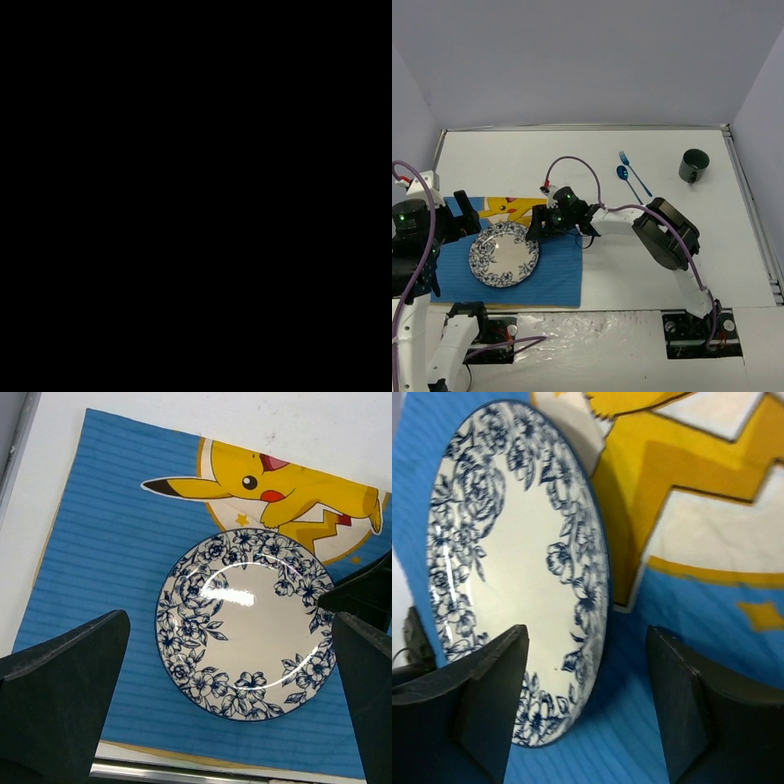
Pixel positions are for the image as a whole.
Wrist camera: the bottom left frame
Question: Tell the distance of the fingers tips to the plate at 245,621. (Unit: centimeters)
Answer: Approximately 25.3 cm.

